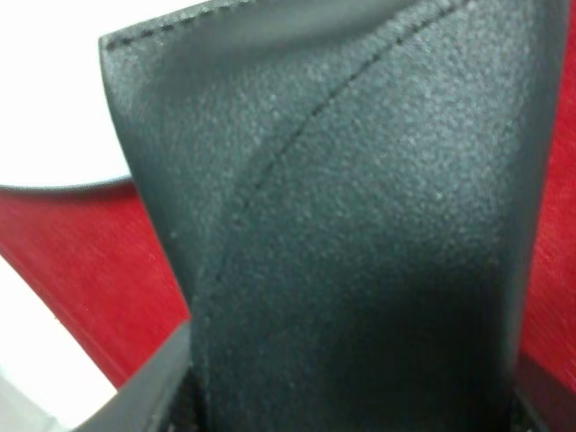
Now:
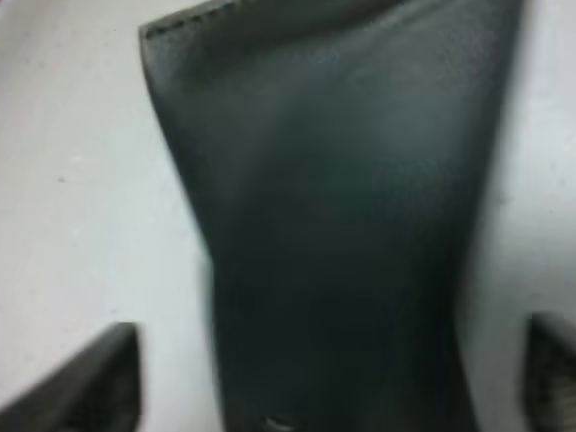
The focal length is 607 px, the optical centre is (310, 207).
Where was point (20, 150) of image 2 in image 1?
out of view
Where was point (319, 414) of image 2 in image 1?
out of view
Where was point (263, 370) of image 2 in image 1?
out of view
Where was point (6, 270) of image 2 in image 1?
out of view
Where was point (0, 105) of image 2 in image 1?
out of view
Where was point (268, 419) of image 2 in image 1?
out of view
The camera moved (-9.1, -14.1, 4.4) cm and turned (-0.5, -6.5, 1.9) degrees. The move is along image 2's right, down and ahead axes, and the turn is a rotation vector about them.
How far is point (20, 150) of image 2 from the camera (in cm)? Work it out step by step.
Same point in image 1: out of view, so can't triangulate
Depth by eye ≈ 15.7 cm
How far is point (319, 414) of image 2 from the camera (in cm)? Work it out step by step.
Same point in image 1: out of view, so can't triangulate
Depth by eye ≈ 16.1 cm
